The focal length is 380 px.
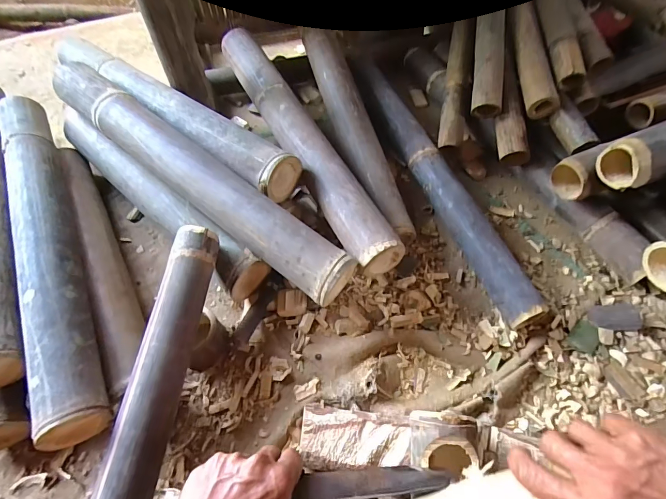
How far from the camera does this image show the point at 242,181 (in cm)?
56.8

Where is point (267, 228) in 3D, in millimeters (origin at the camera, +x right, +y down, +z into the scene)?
(-90, -29, 520)

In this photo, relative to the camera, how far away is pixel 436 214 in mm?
684

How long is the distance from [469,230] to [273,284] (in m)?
0.33

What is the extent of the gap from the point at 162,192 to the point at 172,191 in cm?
2.3

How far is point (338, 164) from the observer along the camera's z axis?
597 millimetres

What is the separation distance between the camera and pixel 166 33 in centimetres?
62.9

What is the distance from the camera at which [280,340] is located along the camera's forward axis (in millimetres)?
583

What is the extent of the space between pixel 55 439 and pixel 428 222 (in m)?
0.61

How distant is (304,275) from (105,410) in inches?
11.14

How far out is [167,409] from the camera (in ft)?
1.46

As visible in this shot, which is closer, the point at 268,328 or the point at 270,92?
the point at 268,328

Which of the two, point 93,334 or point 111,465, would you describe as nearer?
point 111,465

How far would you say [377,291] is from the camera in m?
0.61

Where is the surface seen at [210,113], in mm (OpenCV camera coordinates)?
(-206, -229, 637)

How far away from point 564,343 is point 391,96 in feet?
1.79

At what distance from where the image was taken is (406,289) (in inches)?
24.08

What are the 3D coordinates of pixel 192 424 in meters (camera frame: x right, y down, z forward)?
(-0.193, 0.240, 0.519)

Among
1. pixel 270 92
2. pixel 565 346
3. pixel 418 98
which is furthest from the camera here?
pixel 418 98

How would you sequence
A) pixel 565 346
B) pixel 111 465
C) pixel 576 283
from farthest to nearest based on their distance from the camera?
pixel 576 283 → pixel 565 346 → pixel 111 465

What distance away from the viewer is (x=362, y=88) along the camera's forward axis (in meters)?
0.80

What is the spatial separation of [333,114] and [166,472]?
63.0 centimetres

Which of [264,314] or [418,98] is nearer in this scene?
[264,314]
